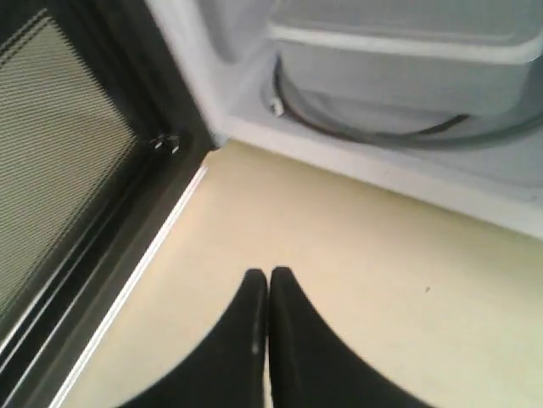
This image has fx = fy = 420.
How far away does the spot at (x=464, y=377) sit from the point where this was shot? approx. 10.3 in
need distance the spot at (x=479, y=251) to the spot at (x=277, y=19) approx. 9.0 in
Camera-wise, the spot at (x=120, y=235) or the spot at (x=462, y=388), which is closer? the spot at (x=462, y=388)
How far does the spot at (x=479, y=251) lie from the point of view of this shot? approx. 12.2 in
